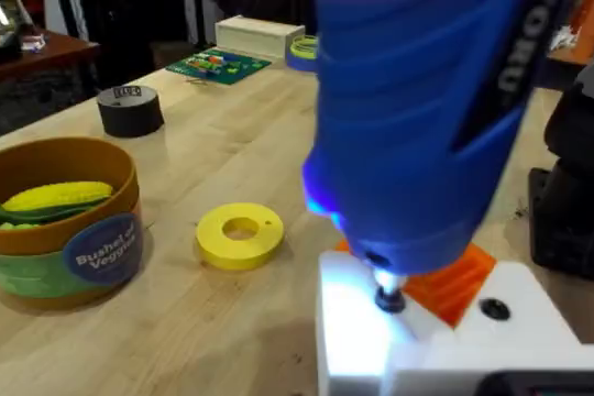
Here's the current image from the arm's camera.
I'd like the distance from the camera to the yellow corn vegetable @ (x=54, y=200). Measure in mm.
approx. 343 mm

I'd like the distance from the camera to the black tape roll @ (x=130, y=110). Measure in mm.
approx. 565 mm

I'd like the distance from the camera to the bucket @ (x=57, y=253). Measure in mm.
approx. 292 mm

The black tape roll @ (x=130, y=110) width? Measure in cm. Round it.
approx. 8 cm

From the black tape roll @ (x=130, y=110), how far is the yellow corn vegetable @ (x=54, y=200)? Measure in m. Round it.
approx. 0.26 m

